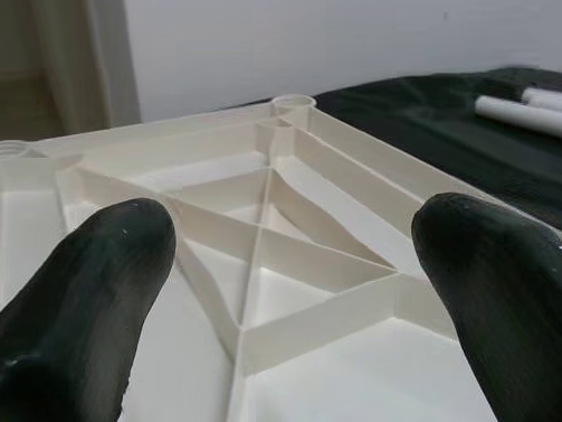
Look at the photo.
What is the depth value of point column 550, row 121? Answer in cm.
52.6
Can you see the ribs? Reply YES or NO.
YES
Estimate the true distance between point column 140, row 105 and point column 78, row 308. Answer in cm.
49.9
